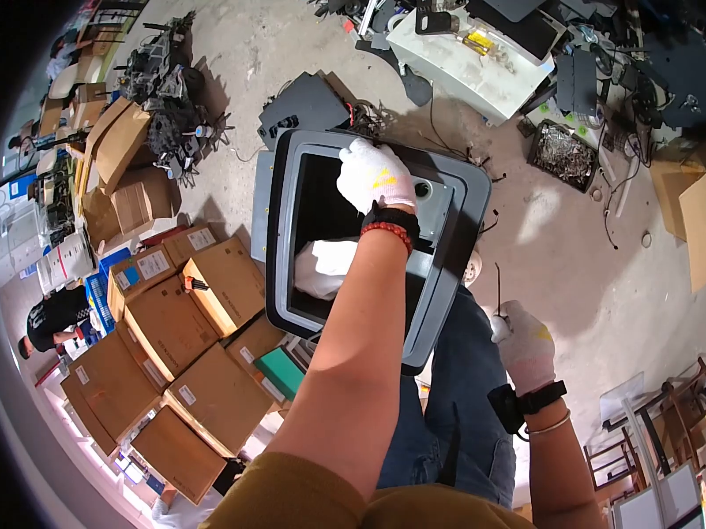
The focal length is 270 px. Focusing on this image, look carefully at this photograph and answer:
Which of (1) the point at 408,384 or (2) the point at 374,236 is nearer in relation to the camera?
(2) the point at 374,236

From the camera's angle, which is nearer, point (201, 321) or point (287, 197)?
point (287, 197)

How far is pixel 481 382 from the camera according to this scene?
459 mm

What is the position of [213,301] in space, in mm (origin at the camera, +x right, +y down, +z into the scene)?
(-606, 147, 1048)

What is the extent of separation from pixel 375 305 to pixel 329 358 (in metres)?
0.06

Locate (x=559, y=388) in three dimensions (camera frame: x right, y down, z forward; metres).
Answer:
(0.257, 0.157, 0.242)

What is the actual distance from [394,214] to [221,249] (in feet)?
3.74

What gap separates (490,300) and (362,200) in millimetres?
794

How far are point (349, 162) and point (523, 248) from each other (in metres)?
0.81

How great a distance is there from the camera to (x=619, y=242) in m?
0.66

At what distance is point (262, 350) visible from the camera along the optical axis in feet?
3.95

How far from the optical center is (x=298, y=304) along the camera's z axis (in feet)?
2.05

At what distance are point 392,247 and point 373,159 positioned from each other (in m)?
0.12

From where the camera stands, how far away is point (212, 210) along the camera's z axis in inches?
51.54

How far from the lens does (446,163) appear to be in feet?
1.15

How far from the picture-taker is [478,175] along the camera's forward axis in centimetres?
34.0

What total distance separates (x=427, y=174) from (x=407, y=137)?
62.1cm

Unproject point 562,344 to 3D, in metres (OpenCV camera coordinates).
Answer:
(0.911, 0.343, 0.886)

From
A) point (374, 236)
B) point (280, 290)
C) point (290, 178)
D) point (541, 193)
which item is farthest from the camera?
point (541, 193)

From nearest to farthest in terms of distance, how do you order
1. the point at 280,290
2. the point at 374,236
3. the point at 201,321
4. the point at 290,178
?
the point at 374,236
the point at 290,178
the point at 280,290
the point at 201,321

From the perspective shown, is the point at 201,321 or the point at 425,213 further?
the point at 201,321

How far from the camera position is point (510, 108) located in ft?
1.83

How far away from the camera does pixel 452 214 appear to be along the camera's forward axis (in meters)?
0.37
